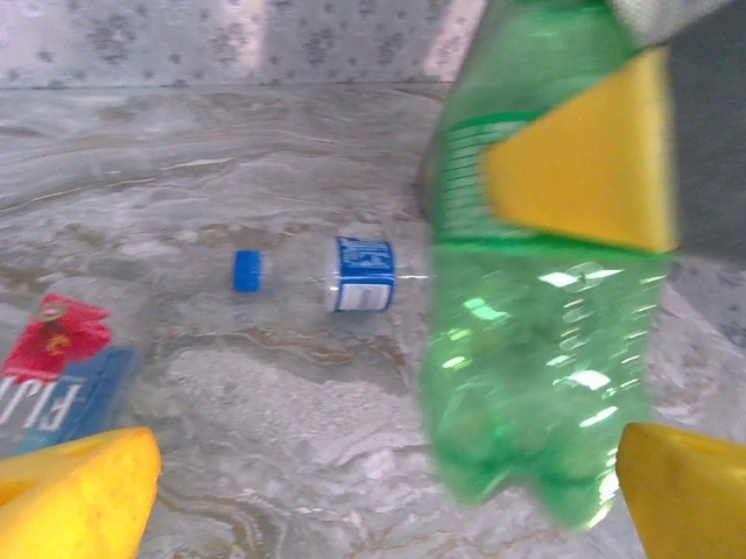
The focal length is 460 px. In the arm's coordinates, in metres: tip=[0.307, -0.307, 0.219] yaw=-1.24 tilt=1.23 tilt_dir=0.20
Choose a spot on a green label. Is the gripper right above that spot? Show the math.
Green label: at (467, 218)
Spot straight below the gripper: below the image
Error right in the image ≈ 0.011 m
Error up in the image ≈ 0.046 m
Image right, in the arm's axes = (cos(yaw), sin(yaw)) = (cos(-1.24), sin(-1.24)) = (0.325, -0.946)
Image up, in the arm's axes = (-sin(yaw), cos(yaw)) = (0.946, 0.325)
Move = error right · image right + error up · image up = 0.011 · (0.325, -0.946) + 0.046 · (0.946, 0.325) = (0.047, 0.005) m
Target = tip + move = (0.307, -0.307) + (0.047, 0.005) = (0.354, -0.302) m
Length of the move = √(0.047² + 0.005²) = 0.047 m
Lined up (within 0.02 m)? 0.047 ≥ 0.02, so no
